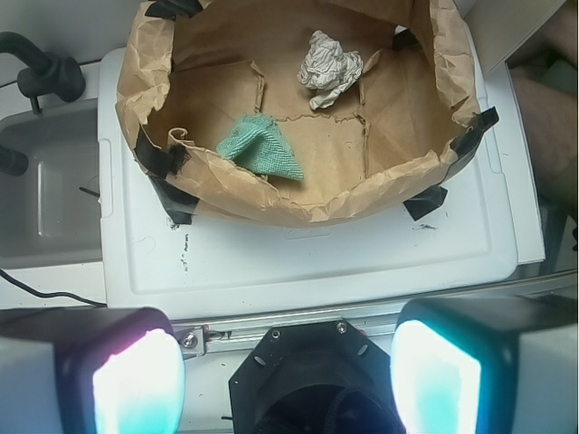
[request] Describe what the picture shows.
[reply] A robot's gripper is above a white plastic surface holding a taped brown paper enclosure with a crumpled white item and a green cloth inside, next to a grey sink.
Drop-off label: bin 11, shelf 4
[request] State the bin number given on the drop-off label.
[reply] The bin number is 11.
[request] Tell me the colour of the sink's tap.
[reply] The tap is black.
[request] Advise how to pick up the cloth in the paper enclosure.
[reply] Pinch a raised fold and lift gently.
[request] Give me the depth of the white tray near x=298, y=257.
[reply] ~288 mm
